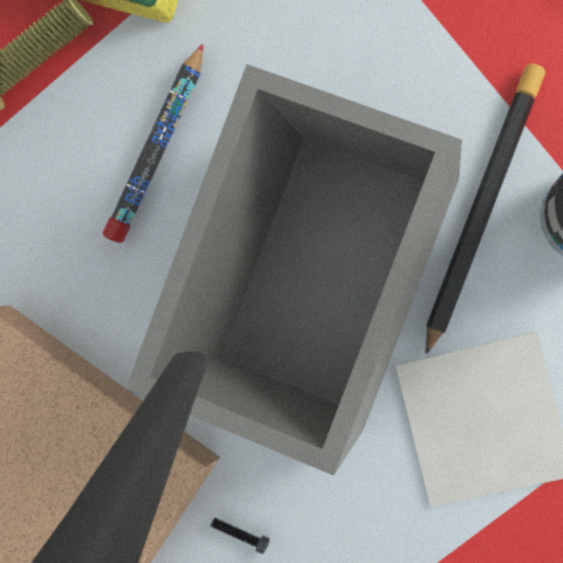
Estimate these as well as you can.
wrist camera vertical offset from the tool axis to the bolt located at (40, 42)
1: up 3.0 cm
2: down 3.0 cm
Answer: 1
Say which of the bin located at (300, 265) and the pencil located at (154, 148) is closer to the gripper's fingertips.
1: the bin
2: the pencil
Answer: 1
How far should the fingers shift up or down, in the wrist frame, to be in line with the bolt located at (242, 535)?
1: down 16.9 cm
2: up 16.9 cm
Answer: 1
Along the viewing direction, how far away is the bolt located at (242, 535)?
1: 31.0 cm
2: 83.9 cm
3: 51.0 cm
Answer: 1
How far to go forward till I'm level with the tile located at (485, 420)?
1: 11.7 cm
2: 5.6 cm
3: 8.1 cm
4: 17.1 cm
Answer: 1
